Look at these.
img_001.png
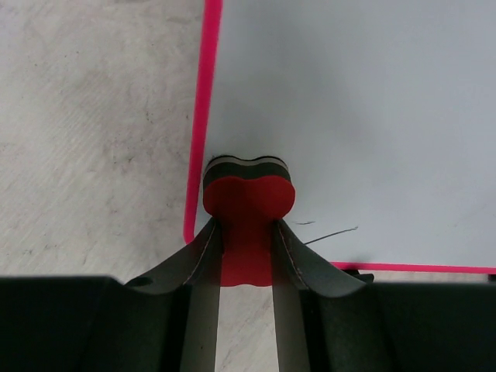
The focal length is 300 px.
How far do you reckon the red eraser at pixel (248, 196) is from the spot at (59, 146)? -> About 4.9 inches.
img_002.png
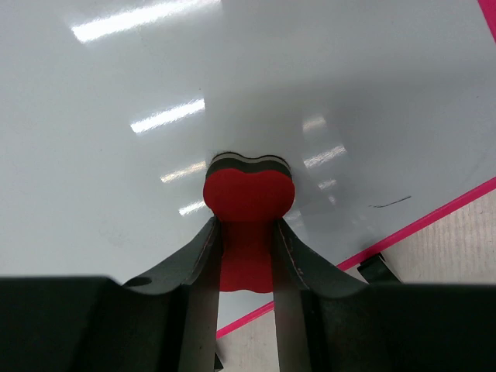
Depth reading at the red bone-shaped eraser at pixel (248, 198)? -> I'd estimate 5.2 inches.
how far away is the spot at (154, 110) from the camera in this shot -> Maybe 5.2 inches.
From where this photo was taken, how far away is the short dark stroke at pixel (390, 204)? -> Roughly 6.0 inches.
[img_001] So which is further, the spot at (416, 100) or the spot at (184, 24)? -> The spot at (184, 24) is the more distant one.
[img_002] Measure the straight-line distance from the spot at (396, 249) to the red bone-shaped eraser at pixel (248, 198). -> 4.2 inches or so.
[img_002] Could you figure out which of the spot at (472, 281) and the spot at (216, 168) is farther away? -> The spot at (472, 281) is the farther one.
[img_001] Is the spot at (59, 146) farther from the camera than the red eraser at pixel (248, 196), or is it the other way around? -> The spot at (59, 146) is farther.
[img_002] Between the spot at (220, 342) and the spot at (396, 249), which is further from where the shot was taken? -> The spot at (220, 342) is farther.
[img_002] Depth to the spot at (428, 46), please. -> 4.7 inches.
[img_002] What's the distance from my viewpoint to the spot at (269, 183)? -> Depth: 5.1 inches.
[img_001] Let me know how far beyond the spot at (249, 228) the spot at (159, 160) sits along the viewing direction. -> 1.9 inches behind.
